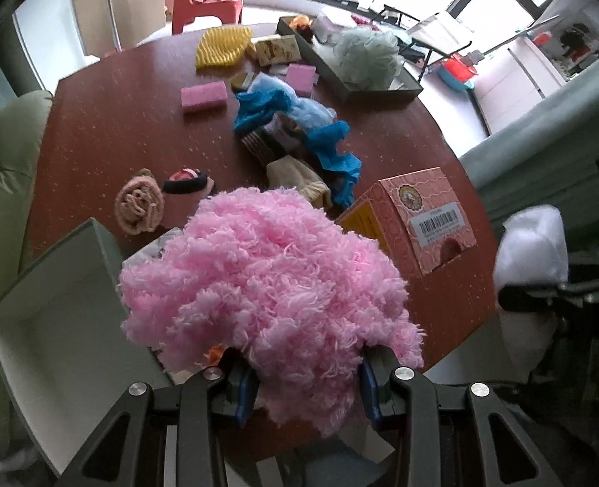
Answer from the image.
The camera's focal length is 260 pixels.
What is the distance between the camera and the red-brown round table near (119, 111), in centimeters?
about 27.4 cm
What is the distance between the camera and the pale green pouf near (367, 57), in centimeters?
about 34.2 cm
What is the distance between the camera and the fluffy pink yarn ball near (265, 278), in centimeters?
about 8.2 cm
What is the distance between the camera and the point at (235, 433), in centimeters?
about 20.6 cm
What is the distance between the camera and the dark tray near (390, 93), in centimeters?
about 41.7 cm
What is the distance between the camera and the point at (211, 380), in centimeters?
about 7.0 cm
